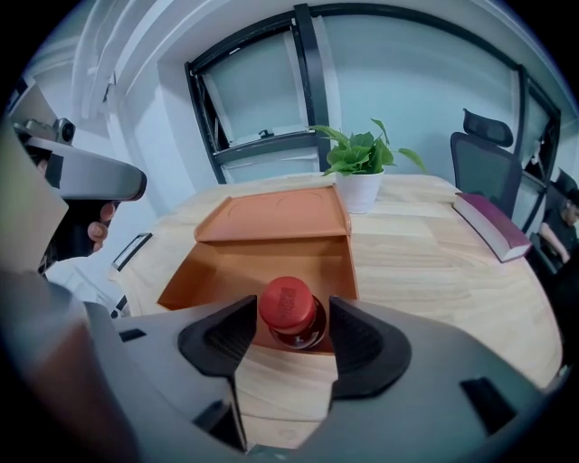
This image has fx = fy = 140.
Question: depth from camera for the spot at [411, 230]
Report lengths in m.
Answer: 0.23 m

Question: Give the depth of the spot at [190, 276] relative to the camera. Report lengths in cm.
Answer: 18 cm

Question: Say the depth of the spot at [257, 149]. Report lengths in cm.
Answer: 90 cm

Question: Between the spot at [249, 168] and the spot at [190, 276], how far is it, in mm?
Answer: 1076 mm

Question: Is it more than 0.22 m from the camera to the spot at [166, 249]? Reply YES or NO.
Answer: YES

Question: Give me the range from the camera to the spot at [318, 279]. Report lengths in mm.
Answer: 182 mm

